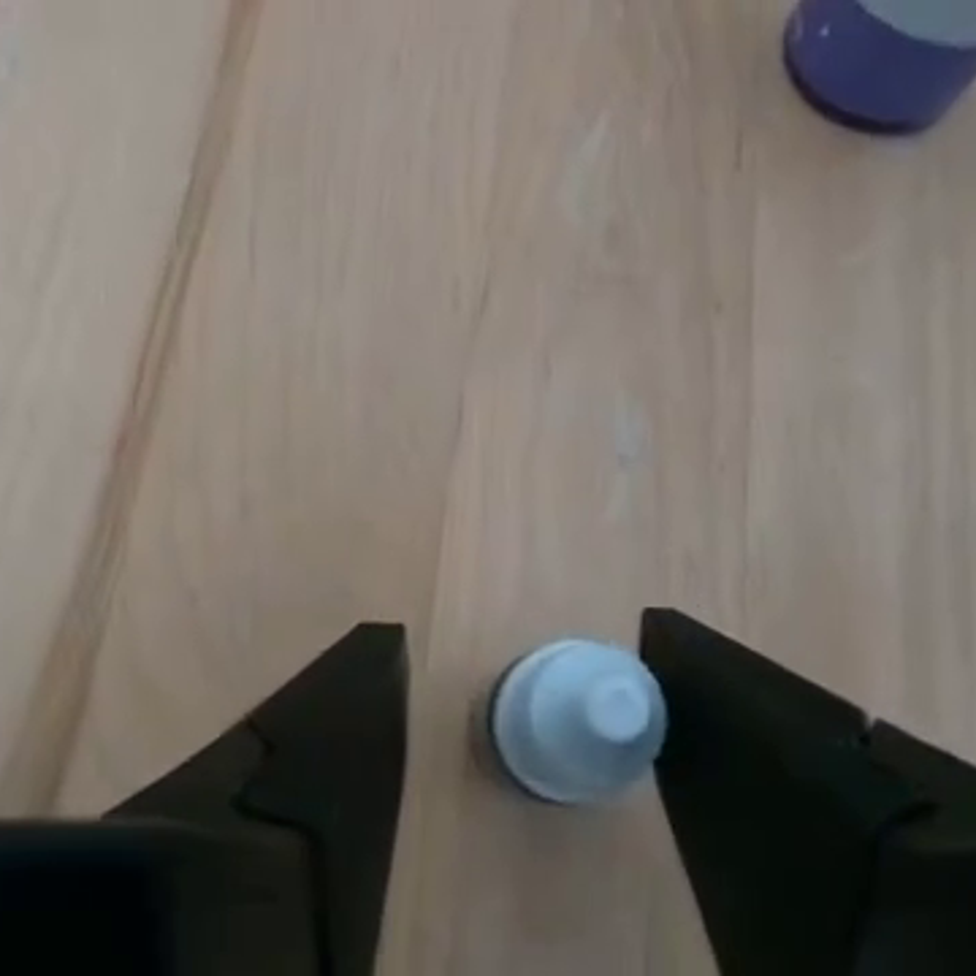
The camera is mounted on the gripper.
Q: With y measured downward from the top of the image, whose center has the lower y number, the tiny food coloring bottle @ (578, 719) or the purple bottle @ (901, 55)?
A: the purple bottle
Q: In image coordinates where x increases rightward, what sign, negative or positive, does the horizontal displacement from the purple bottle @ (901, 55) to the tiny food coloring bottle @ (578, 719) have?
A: negative
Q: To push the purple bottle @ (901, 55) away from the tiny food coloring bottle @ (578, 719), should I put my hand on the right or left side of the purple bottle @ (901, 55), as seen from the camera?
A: left
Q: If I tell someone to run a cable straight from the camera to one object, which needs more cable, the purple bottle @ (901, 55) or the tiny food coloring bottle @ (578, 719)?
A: the purple bottle
